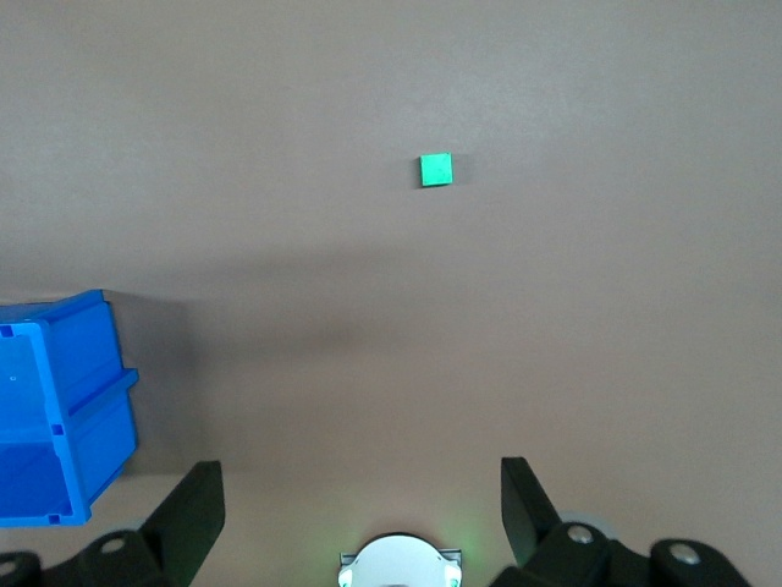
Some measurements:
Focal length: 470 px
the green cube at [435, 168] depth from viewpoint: 0.550 m
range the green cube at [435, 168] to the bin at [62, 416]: 0.501 m
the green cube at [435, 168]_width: 0.037 m
